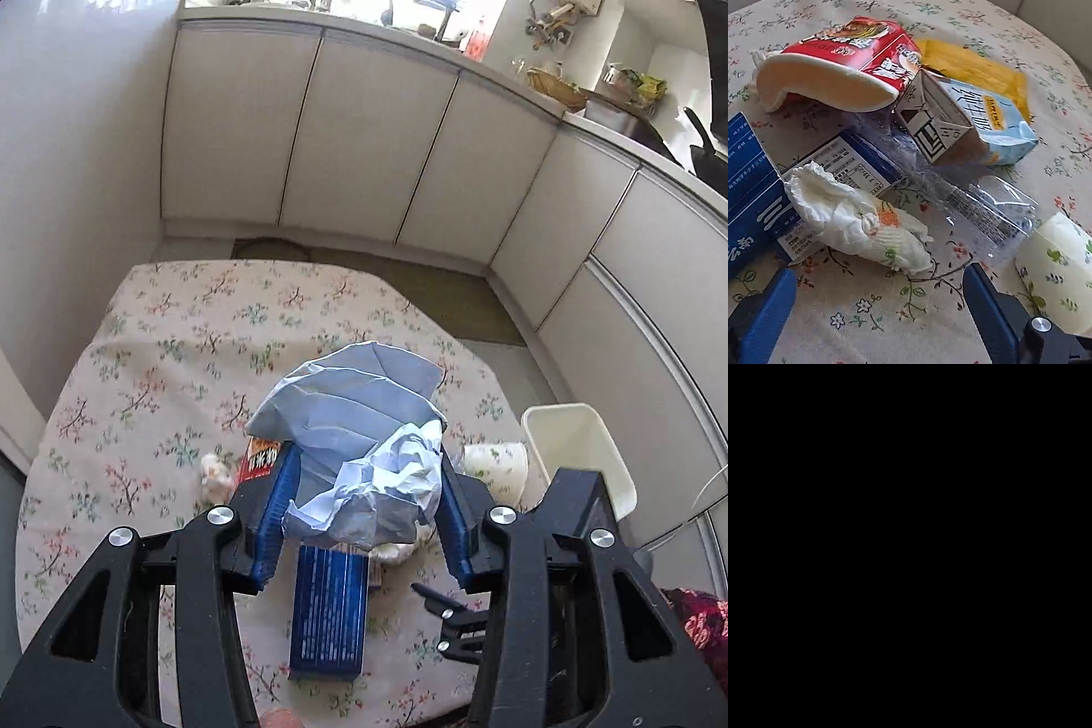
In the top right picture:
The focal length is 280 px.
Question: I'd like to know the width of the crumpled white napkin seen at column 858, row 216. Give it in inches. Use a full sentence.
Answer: To fit around the crumpled white napkin seen at column 858, row 216, the fingers should spread 1.4 inches.

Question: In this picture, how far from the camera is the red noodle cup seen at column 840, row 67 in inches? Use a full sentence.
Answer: Seen from the camera, the red noodle cup seen at column 840, row 67 lies at a depth of 5.2 inches.

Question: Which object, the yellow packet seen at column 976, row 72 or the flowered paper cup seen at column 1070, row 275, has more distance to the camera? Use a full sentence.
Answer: Comparing how far the yellow packet seen at column 976, row 72 and the flowered paper cup seen at column 1070, row 275 are from the camera, the farther is the yellow packet.

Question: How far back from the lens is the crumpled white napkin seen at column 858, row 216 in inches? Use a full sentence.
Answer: Along the camera's viewing axis, the crumpled white napkin seen at column 858, row 216 is 5.6 inches out.

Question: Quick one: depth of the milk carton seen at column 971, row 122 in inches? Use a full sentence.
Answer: Relative to the camera, the milk carton seen at column 971, row 122 sits at a depth of 5.1 inches.

